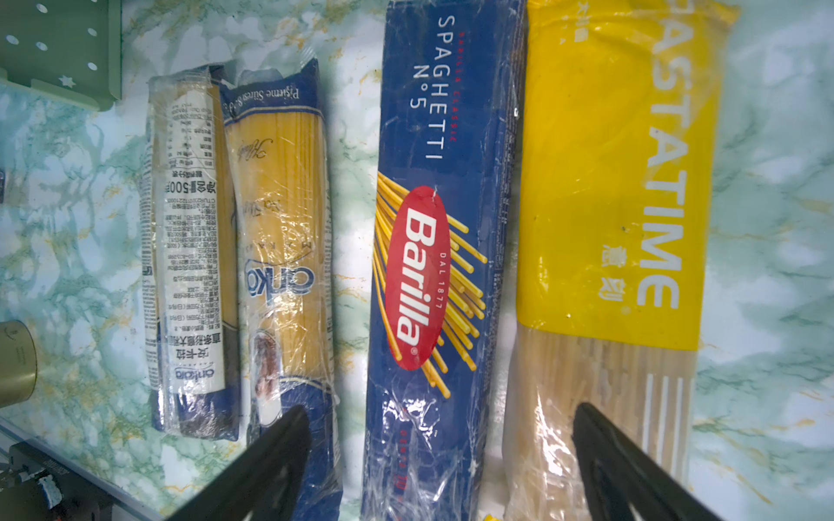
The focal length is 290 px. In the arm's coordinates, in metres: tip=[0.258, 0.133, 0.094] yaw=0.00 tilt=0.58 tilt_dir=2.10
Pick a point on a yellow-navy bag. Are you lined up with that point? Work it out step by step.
Yellow-navy bag: at (285, 252)
Spot straight below the gripper: (468, 367)
Error right in the picture ≈ -0.119 m
Error up in the picture ≈ 0.054 m
Picture right, in the arm's axes = (cos(yaw), sin(yaw)) = (cos(0.00), sin(0.00)) = (1.000, 0.000)
Picture up, in the arm's axes = (-sin(yaw), cos(yaw)) = (0.000, 1.000)
Move = error right · picture right + error up · picture up = -0.119 · (1.000, 0.000) + 0.054 · (0.000, 1.000) = (-0.119, 0.054) m
New position = tip + move = (0.258, 0.133) + (-0.119, 0.054) = (0.139, 0.187) m
Length of the move = √((-0.119)² + 0.054²) = 0.131 m
Lined up (within 0.02 m)? 0.131 ≥ 0.02, so no
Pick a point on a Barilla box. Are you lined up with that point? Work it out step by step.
Barilla box: at (433, 252)
Spot straight below the gripper: (468, 367)
Error right in the picture ≈ -0.015 m
Error up in the picture ≈ 0.052 m
Picture right, in the arm's axes = (cos(yaw), sin(yaw)) = (cos(0.00), sin(0.00)) = (1.000, 0.000)
Picture up, in the arm's axes = (-sin(yaw), cos(yaw)) = (0.000, 1.000)
Move = error right · picture right + error up · picture up = -0.015 · (1.000, 0.000) + 0.052 · (0.000, 1.000) = (-0.015, 0.052) m
New position = tip + move = (0.258, 0.133) + (-0.015, 0.052) = (0.243, 0.185) m
Length of the move = √((-0.015)² + 0.052²) = 0.054 m
Lined up (within 0.02 m)? 0.054 ≥ 0.02, so no
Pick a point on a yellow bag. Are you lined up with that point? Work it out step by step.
Yellow bag: at (609, 180)
Spot straight below the gripper: (468, 367)
Error right in the picture ≈ 0.062 m
Error up in the picture ≈ 0.080 m
Picture right, in the arm's axes = (cos(yaw), sin(yaw)) = (cos(0.00), sin(0.00)) = (1.000, 0.000)
Picture up, in the arm's axes = (-sin(yaw), cos(yaw)) = (0.000, 1.000)
Move = error right · picture right + error up · picture up = 0.062 · (1.000, 0.000) + 0.080 · (0.000, 1.000) = (0.062, 0.080) m
New position = tip + move = (0.258, 0.133) + (0.062, 0.080) = (0.320, 0.213) m
Length of the move = √(0.062² + 0.080²) = 0.101 m
Lined up (within 0.02 m)? 0.101 ≥ 0.02, so no
